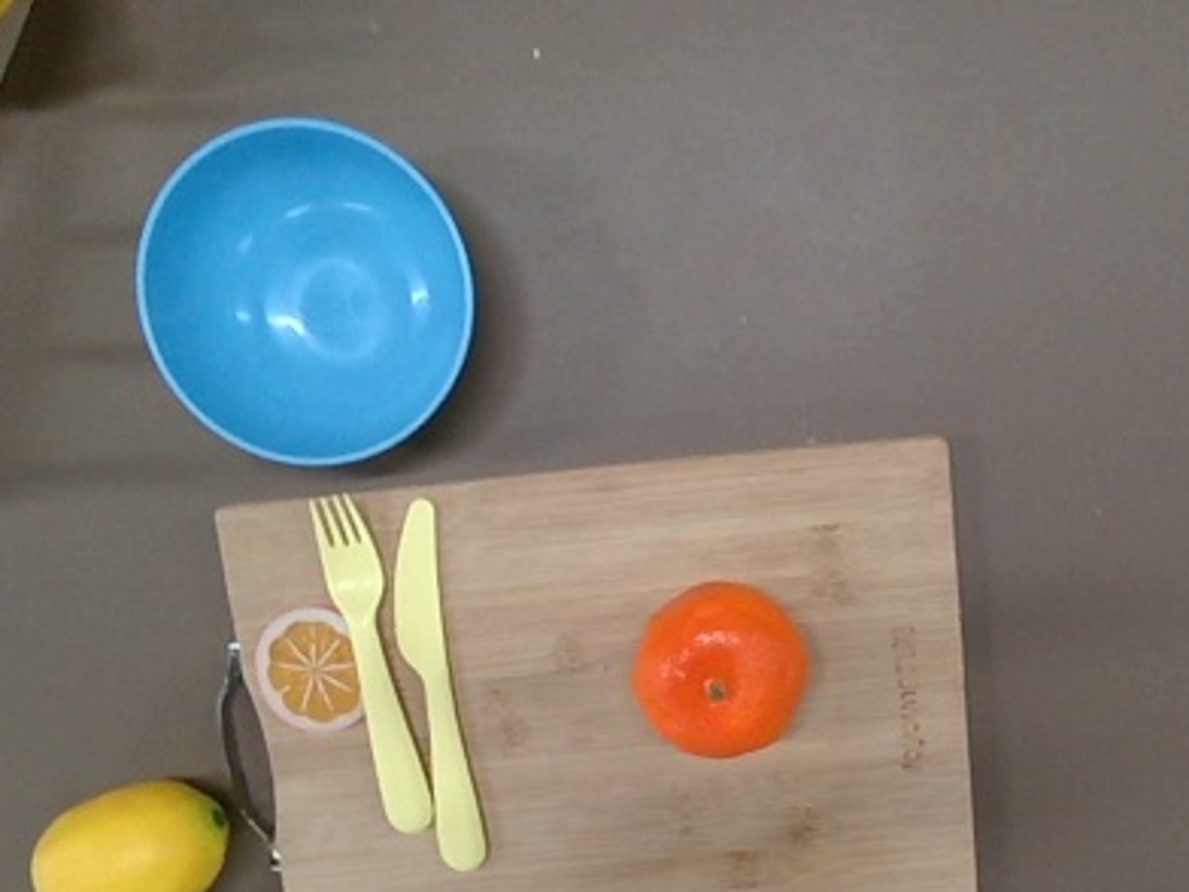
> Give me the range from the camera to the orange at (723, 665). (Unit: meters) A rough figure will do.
About 0.48 m.
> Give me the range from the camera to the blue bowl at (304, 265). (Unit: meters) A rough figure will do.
About 0.51 m.
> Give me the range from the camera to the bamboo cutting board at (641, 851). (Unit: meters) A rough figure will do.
About 0.55 m.
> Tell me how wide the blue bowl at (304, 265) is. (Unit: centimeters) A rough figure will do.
About 13 cm.
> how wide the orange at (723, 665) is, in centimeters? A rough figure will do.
About 7 cm.
